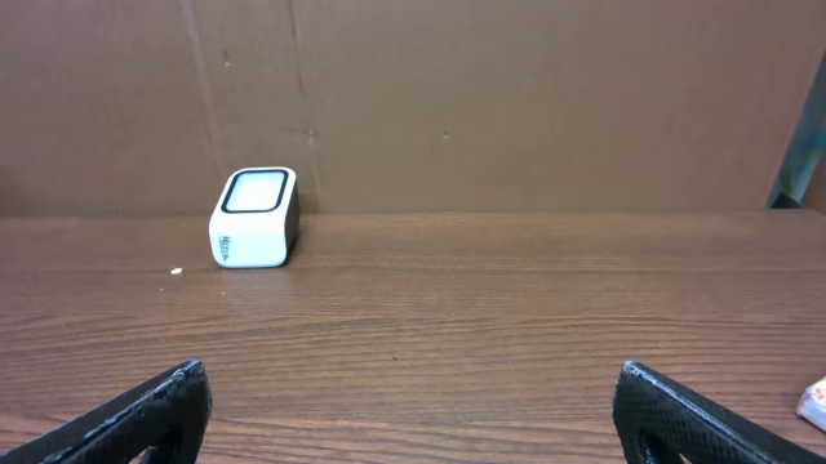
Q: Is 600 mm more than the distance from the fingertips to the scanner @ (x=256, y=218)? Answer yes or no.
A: Yes.
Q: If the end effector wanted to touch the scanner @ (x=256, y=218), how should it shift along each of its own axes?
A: 182 mm left; 119 mm down; 378 mm forward.
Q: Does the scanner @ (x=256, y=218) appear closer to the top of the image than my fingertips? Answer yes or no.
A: Yes.
